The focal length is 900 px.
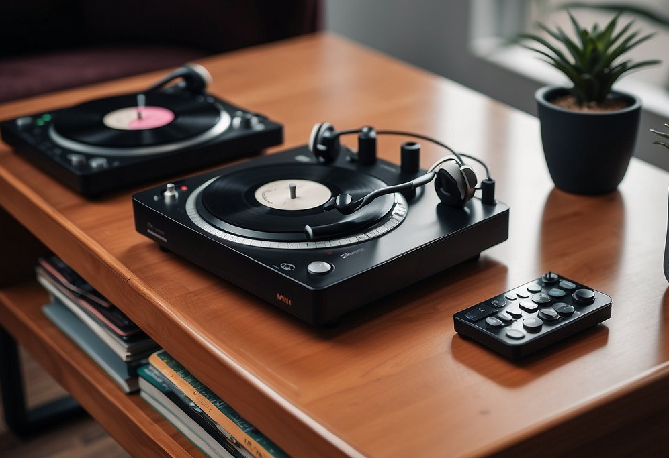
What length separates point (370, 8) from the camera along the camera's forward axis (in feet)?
9.78

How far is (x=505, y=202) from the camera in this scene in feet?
3.75

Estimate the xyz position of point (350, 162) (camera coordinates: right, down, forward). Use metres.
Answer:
(0.02, -0.08, 1.13)

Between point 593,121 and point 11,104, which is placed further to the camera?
point 11,104

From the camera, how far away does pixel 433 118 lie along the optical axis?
141 cm

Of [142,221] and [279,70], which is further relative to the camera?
[279,70]

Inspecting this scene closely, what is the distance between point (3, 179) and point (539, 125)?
0.74m

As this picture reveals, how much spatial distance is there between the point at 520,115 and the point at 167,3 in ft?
3.99

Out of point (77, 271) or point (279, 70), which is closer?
point (77, 271)

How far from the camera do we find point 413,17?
2887 millimetres

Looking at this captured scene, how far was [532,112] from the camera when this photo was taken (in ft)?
8.61

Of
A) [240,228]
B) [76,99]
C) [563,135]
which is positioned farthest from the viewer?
[76,99]

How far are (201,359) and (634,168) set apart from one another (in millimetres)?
694

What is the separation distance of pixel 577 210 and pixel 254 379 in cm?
52

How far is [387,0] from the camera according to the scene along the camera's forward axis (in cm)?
293

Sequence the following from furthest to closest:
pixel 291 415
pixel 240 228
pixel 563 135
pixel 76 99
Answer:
pixel 76 99
pixel 563 135
pixel 240 228
pixel 291 415

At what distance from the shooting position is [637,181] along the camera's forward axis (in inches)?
47.2

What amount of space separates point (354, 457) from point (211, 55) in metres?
1.76

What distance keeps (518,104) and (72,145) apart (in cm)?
175

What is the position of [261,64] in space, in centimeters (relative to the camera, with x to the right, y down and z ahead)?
(-14, -31, 170)

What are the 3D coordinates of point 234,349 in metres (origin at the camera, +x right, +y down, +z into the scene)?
(-0.09, 0.11, 0.84)

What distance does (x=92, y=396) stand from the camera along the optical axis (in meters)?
1.18

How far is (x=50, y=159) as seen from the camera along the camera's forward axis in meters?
1.20
